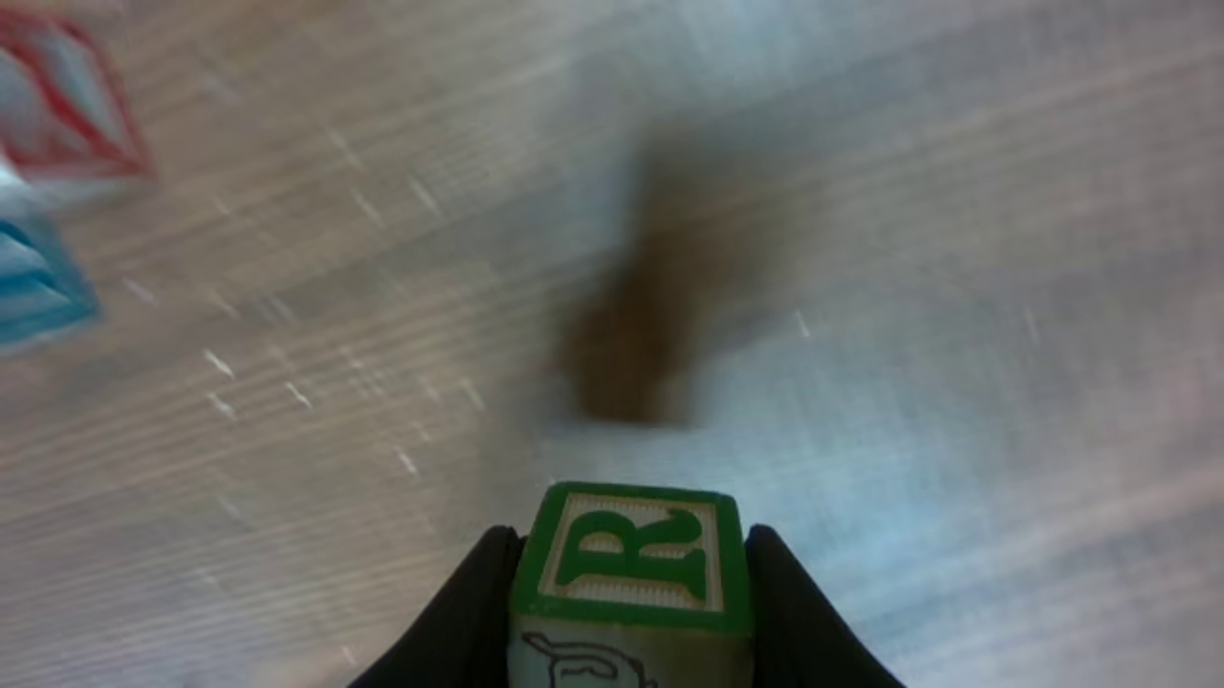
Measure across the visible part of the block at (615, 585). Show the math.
Real span ≈ 2.9 cm
Edge pixels: (515, 585), (748, 585)
Span in the image = 748 − 515 = 233 px
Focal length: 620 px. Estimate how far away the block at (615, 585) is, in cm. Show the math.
Depth = focal length × real span / span in the image = 620 × 2.9 / 233 = 7.7 cm
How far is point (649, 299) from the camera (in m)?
0.124
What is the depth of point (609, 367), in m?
0.129
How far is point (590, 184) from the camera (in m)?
0.119
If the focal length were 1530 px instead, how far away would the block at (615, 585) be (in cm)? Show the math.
Depth = focal length × real span / span in the image = 1530 × 2.9 / 233 = 19.0 cm
